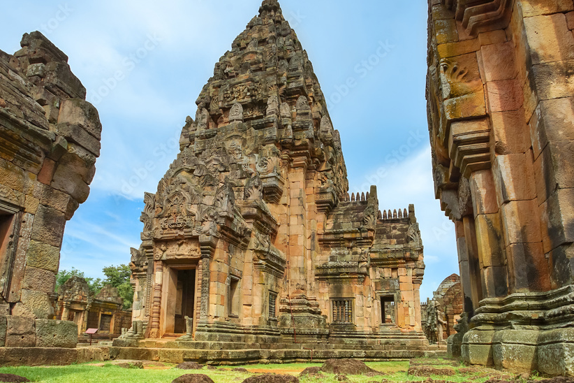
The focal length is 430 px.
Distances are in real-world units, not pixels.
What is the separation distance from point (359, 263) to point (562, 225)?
47.1ft

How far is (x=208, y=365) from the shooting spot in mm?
9112

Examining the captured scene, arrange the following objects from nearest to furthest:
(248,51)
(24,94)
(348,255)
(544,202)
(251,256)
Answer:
(544,202)
(24,94)
(251,256)
(348,255)
(248,51)

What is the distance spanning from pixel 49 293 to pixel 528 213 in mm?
5917

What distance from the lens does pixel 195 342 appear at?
10946 millimetres

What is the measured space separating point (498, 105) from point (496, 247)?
181 centimetres

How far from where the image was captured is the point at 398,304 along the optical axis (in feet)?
59.0

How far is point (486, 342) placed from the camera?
4.88m

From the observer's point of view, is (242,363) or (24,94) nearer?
(24,94)

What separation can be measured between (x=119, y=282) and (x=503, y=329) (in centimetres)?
4646

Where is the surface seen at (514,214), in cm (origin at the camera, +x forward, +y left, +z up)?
(498, -267, -27)

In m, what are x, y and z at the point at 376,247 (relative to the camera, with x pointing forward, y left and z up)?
(18.96, -3.94, -2.48)

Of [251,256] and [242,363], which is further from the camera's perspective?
[251,256]

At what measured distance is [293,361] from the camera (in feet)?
40.2

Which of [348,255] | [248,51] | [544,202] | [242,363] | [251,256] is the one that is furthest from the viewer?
[248,51]

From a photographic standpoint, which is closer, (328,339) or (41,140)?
(41,140)

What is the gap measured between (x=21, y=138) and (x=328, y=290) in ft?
49.1

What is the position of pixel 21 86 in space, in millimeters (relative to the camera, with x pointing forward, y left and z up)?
(5623, 3344, 1329)

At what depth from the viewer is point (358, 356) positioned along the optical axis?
14089 mm

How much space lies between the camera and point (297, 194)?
747 inches

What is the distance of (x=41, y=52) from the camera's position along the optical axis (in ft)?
19.6

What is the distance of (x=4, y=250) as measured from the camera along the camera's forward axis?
5152 mm

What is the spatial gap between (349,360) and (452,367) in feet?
6.01
